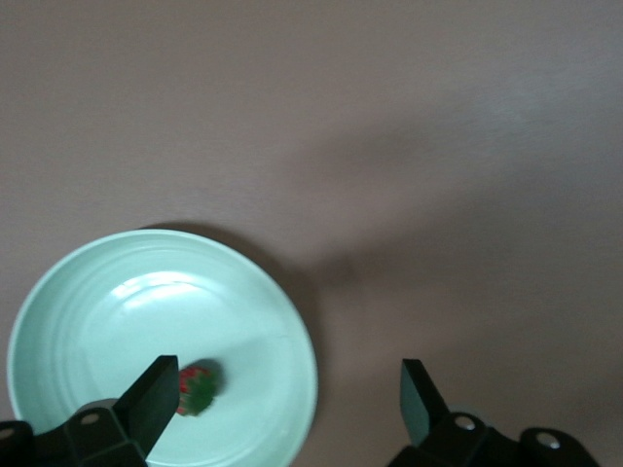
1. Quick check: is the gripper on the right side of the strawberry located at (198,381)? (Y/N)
Y
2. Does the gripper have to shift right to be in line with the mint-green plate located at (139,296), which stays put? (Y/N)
N
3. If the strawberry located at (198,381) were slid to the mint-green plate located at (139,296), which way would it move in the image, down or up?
up
